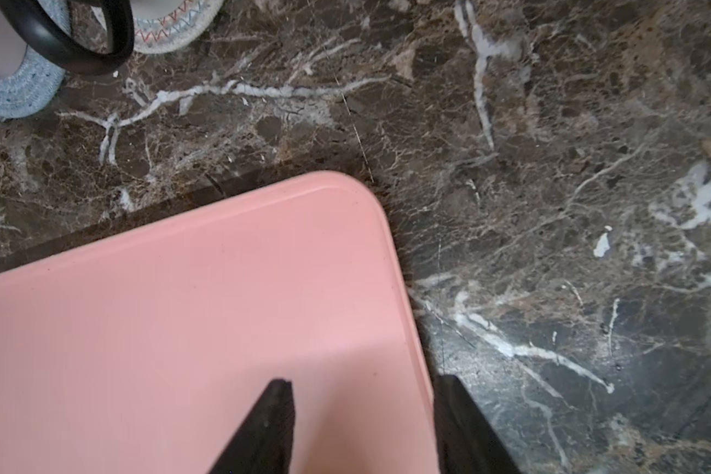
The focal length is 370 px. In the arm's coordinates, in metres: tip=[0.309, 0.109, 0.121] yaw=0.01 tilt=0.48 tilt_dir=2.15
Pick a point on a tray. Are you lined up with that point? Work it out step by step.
Tray: pixel (125, 345)
Where the gripper would land: (415, 272)
Gap right in the picture ≈ -0.197 m
Gap up in the picture ≈ -0.059 m
Picture right, in the arm's axes = (cos(yaw), sin(yaw)) = (cos(0.01), sin(0.01)) = (1.000, 0.010)
Picture up, in the arm's axes = (-sin(yaw), cos(yaw)) = (-0.010, 1.000)
Move = gap right · picture right + gap up · picture up = -0.197 · (1.000, 0.010) + (-0.059) · (-0.010, 1.000) = (-0.196, -0.061) m
Target = tip + move = (0.309, 0.109) + (-0.196, -0.061) = (0.113, 0.048) m
Length of the move = √((-0.196)² + (-0.061)²) = 0.205 m
Lined up (within 0.02 m)? 0.205 ≥ 0.02, so no
